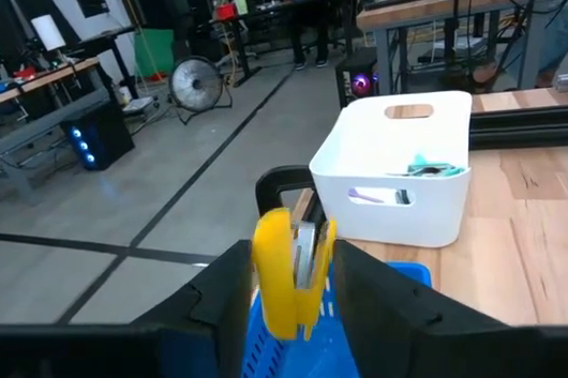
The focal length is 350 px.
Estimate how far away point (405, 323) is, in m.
0.063
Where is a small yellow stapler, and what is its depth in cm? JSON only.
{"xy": [293, 248], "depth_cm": 10.6}
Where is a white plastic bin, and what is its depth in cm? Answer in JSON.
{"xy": [371, 148], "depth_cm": 45.9}
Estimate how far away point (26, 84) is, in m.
2.653
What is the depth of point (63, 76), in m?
2.903
